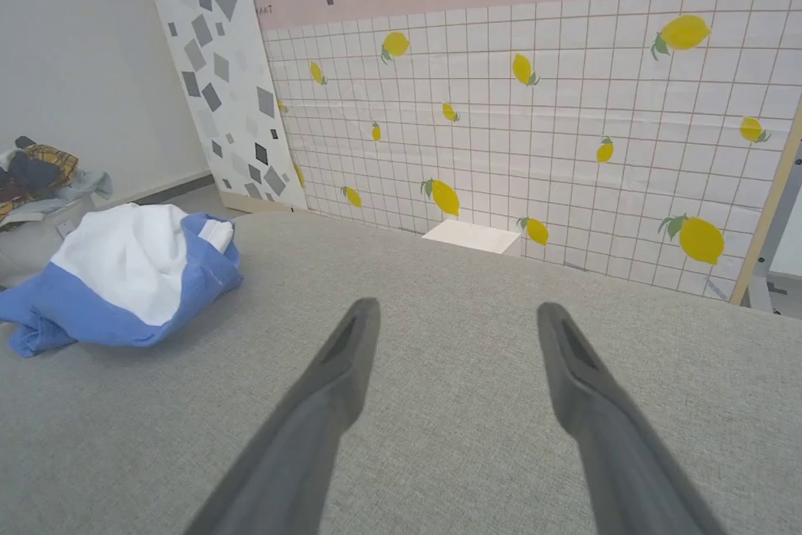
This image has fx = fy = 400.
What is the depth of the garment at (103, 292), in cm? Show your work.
True span: about 21.5 cm
Edges: (19, 353), (209, 216)
Apparent span = sqrt((209 - 19)^2 + (353 - 216)^2) = 234 px
Depth = focal length * true span / apparent span = 400 * 21.5 / 234 = 36.8 cm
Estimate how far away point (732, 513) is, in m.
0.20
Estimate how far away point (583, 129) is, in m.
0.81
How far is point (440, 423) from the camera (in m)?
0.25
